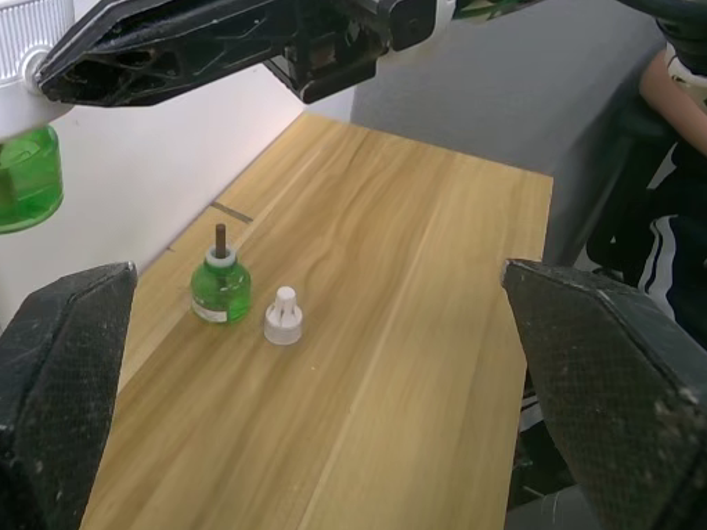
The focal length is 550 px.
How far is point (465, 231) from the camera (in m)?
0.519
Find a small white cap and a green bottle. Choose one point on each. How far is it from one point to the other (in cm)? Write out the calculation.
Small white cap: pixel (282, 327), depth ≈ 39.0 cm
Green bottle: pixel (222, 280), depth ≈ 39.2 cm
Difference across the image ≈ 5.4 cm
Depth difference = 39.2 − 39.0 = 0.2 cm
Total distance = √(difference across the image² + depth difference²) = √(5.4² + 0.2²) = 5.4 cm
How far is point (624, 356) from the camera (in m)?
0.069
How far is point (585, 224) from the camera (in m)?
0.969
